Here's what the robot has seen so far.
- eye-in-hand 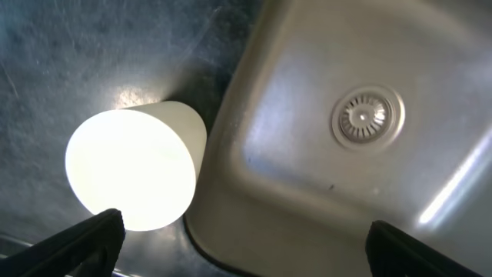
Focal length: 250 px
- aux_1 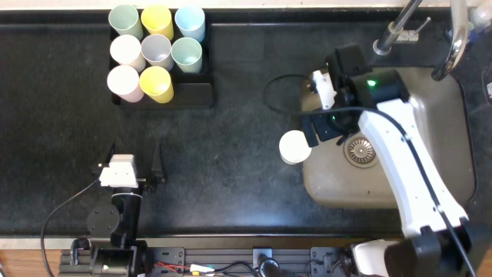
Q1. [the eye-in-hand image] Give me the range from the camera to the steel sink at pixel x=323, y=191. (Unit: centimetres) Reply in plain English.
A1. From the lens, the steel sink at pixel x=323, y=191 is about 25.8 cm away.

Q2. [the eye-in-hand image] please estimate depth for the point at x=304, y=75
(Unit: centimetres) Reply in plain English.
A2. Measured from the camera, the point at x=304, y=75 is 21.8 cm away.

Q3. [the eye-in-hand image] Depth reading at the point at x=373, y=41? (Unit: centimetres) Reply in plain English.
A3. Seen from the camera, the point at x=373, y=41 lies at a depth of 20.7 cm.

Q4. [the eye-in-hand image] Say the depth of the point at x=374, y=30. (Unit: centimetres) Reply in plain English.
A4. The z-distance from the camera to the point at x=374, y=30 is 20.4 cm.

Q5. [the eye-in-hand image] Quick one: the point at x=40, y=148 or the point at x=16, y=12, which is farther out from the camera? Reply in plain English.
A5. Between the point at x=16, y=12 and the point at x=40, y=148, the one lying at greater depth is the point at x=40, y=148.

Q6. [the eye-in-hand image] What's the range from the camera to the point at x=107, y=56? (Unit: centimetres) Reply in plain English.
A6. The z-distance from the camera to the point at x=107, y=56 is 21.1 cm.

